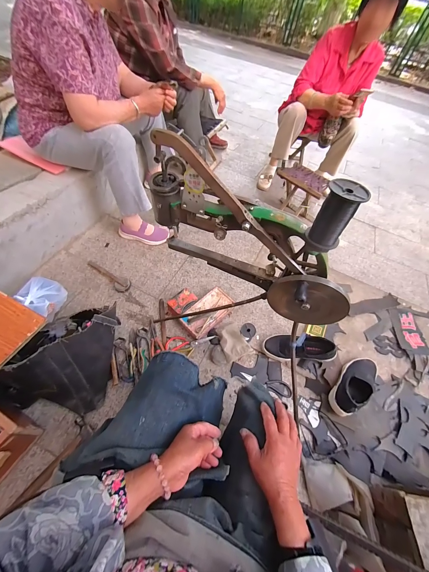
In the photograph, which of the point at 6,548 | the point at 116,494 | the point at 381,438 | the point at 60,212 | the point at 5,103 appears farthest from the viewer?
the point at 5,103

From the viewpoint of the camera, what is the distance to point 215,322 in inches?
37.87

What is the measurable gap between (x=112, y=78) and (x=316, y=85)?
1.125 m

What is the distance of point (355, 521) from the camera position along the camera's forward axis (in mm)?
595

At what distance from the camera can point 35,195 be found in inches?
38.62

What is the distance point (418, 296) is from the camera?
1.172m

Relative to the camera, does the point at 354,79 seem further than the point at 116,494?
Yes

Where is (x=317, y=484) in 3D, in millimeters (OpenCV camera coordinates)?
(308, 596, 696)

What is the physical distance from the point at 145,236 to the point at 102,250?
0.234 m

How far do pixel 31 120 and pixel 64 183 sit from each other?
240mm

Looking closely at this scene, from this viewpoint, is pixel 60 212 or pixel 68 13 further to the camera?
pixel 60 212

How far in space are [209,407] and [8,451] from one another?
0.564 metres

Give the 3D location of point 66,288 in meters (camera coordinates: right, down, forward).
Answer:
(-0.675, 0.013, 1.060)

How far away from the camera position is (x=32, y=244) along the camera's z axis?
41.63 inches

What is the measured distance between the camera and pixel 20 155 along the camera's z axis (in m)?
1.094

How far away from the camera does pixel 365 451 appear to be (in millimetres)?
765

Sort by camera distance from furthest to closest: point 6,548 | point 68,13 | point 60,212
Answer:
point 60,212, point 68,13, point 6,548

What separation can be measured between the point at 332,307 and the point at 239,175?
152.4cm

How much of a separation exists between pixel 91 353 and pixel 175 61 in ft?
4.501

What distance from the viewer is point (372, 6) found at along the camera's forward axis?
1061 millimetres

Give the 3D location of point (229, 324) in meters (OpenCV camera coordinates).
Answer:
(0.065, 0.163, 0.974)

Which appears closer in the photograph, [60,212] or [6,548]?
[6,548]

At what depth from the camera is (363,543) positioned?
0.543 m
